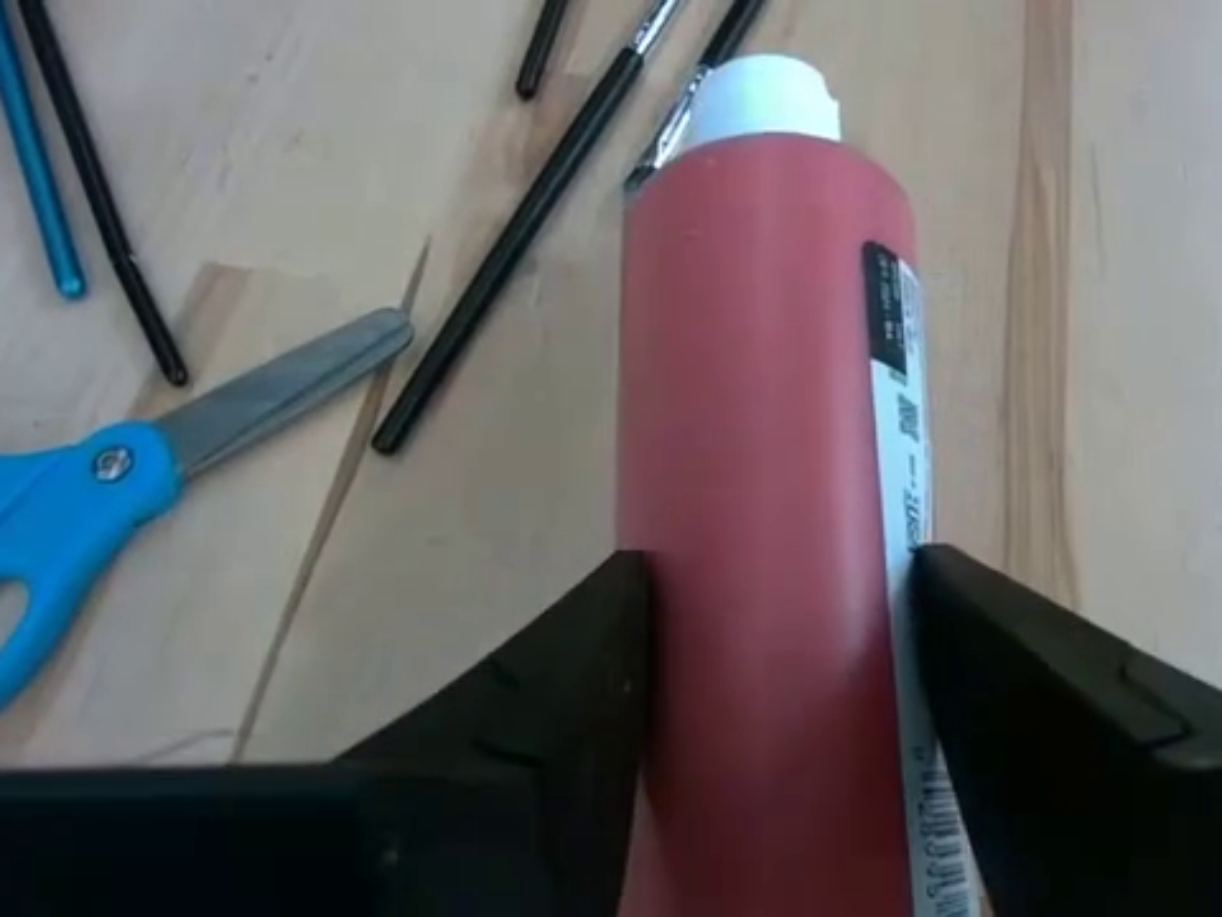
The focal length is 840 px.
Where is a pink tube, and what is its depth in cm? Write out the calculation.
Position in the image: (762, 436)
Endpoints: (619, 488), (930, 484)
Apparent size = sqrt((930 - 619)^2 + (488 - 484)^2) = 311 px
Physical size ≈ 4.0 cm
Depth = focal length * physical size / apparent size = 840 * 4.0 / 311 = 10.8 cm
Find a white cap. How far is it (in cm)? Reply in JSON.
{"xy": [762, 103], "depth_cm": 12.0}
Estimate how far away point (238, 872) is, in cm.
3.4
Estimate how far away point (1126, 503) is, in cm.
15.5
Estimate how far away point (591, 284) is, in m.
0.171
